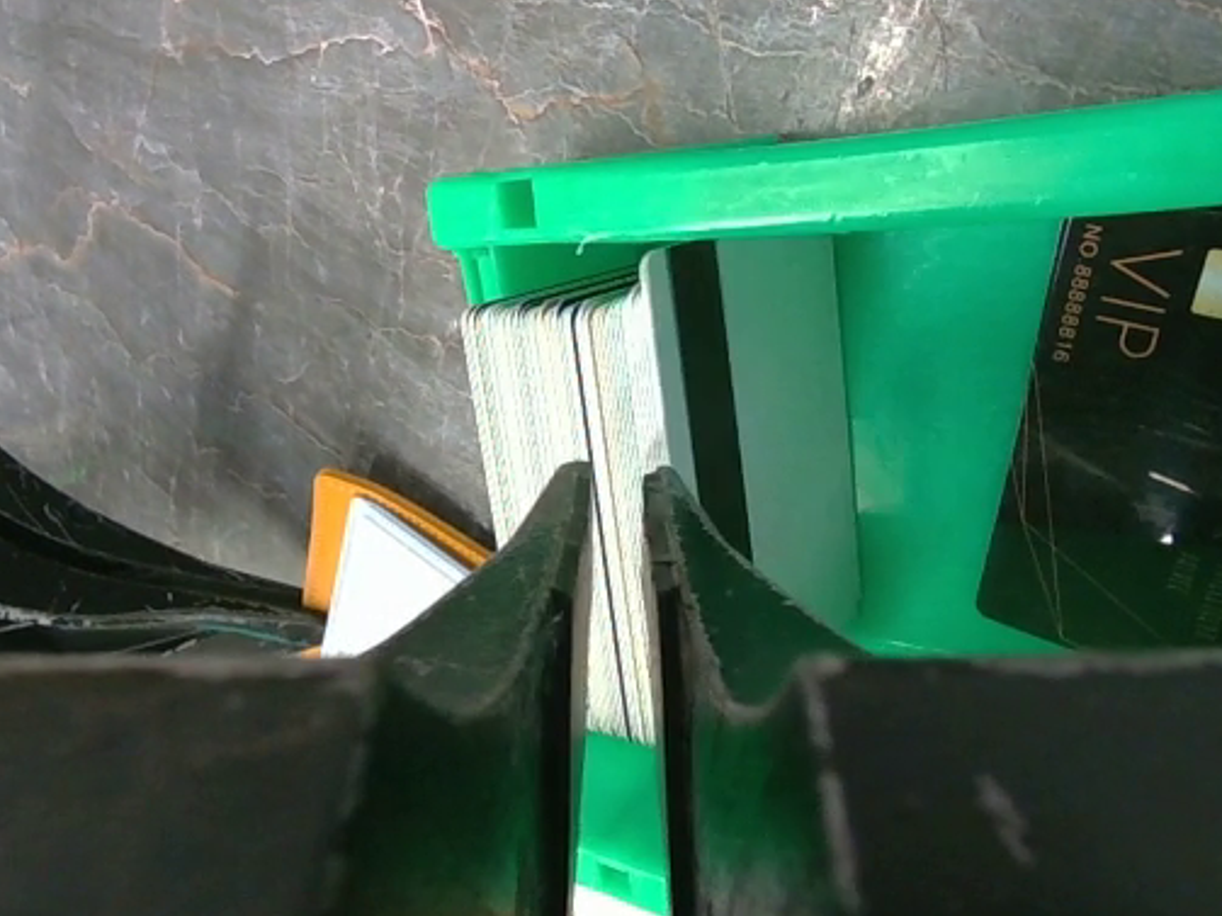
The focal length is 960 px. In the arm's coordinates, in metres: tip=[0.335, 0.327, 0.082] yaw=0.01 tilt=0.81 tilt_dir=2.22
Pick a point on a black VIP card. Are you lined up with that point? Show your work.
Black VIP card: pixel (1211, 421)
Spot straight below the gripper: (784, 380)
Gap right in the image ≈ 0.079 m
Gap up in the image ≈ 0.007 m (measured in the arm's xy plane; from this camera angle, the point appears below the landing spot)
Image right, in the arm's axes = (cos(yaw), sin(yaw)) = (cos(0.01), sin(0.01)) = (1.000, 0.010)
Image up, in the arm's axes = (-sin(yaw), cos(yaw)) = (-0.010, 1.000)
Move = gap right * image right + gap up * image up = 0.079 * (1.000, 0.010) + 0.007 * (-0.010, 1.000) = (0.079, 0.008) m
New position = tip + move = (0.335, 0.327) + (0.079, 0.008) = (0.414, 0.335) m
Distance to move = sqrt(0.079^2 + 0.008^2) = 0.079 m
Lined up (within 0.02 m)? 0.079 >= 0.02, so no
